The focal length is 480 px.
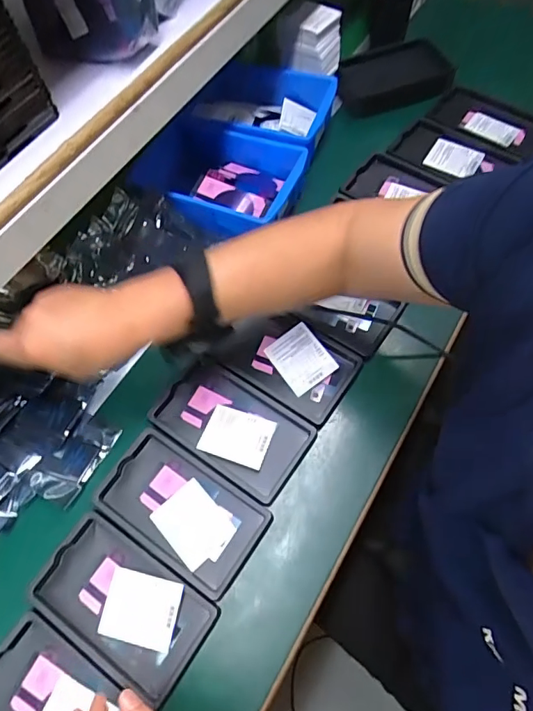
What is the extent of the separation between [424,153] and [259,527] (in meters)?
0.56

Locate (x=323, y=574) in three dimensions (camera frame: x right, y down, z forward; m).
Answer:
(0.052, 0.203, 0.444)

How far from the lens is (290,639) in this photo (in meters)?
0.42

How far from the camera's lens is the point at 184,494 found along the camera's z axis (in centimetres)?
48.1

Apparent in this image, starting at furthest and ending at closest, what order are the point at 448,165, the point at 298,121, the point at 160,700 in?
1. the point at 298,121
2. the point at 448,165
3. the point at 160,700

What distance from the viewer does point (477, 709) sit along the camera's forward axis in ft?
0.89

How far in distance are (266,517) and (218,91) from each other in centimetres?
55.6

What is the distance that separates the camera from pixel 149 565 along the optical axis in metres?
0.45

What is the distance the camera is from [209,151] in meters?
0.63

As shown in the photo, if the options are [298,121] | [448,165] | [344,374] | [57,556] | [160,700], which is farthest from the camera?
[298,121]

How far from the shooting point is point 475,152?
0.65 metres

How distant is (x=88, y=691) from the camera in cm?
41.2

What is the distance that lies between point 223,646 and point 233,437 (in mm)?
187

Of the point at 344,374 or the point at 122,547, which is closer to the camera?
the point at 122,547

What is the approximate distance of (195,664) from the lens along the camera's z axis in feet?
1.35

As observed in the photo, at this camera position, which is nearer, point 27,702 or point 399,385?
point 27,702

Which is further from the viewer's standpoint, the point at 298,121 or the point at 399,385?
the point at 298,121

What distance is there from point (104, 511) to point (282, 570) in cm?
18.3

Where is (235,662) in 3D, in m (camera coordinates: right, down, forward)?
(-0.027, 0.266, 0.415)

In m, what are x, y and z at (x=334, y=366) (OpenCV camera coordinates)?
(0.074, 0.012, 0.525)

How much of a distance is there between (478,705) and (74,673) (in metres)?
0.33

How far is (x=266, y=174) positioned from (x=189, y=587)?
49.8cm

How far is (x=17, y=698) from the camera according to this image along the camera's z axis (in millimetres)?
411
